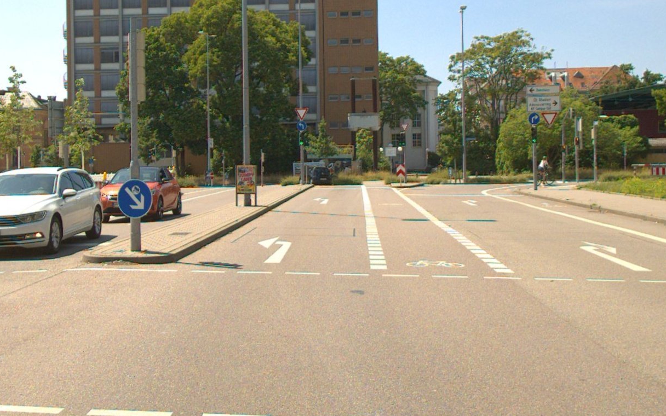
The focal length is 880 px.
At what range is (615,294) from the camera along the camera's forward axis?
432 inches

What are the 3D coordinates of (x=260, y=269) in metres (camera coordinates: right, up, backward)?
(-1.07, -0.85, -12.94)

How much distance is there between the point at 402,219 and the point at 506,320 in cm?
1584

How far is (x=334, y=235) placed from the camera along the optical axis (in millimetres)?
19160

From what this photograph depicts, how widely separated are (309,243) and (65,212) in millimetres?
4628

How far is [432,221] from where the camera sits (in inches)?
933

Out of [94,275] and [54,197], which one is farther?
[54,197]

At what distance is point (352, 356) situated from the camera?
23.8ft

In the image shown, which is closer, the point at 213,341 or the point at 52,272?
the point at 213,341

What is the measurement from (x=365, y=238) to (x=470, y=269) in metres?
5.36

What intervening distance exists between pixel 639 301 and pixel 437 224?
12.1 metres

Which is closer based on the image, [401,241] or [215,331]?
[215,331]

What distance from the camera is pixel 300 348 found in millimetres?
7450

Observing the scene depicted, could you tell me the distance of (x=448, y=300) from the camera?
10.2 metres

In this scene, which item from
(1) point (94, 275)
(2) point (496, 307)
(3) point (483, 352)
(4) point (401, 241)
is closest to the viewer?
(3) point (483, 352)

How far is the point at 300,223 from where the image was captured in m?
22.5

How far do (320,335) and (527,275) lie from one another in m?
5.35

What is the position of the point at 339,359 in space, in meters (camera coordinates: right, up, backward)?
(0.05, -1.16, -7.20)

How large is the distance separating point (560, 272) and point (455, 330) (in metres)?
5.14

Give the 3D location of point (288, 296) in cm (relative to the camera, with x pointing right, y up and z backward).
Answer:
(-53, -99, -1043)

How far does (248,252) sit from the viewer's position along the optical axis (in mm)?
15245

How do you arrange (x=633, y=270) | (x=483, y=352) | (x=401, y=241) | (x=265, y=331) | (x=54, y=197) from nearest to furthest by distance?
(x=483, y=352), (x=265, y=331), (x=633, y=270), (x=54, y=197), (x=401, y=241)

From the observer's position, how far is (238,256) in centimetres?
1450
